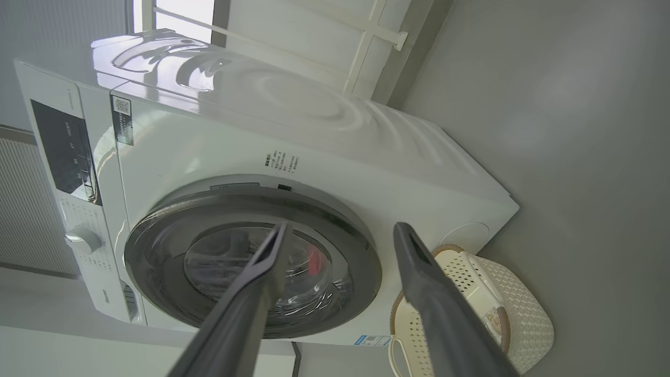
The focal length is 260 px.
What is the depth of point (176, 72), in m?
0.419
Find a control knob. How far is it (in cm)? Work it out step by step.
Location: (84, 241)
Endpoints: (70, 229), (96, 250)
Apparent span = √((96 - 70)² + (250 - 229)²) = 33 px
Real span ≈ 5.7 cm
Depth = focal length × real span / apparent span = 260 × 5.7 / 33 = 44.9 cm
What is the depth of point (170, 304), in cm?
50.5
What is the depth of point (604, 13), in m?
0.399
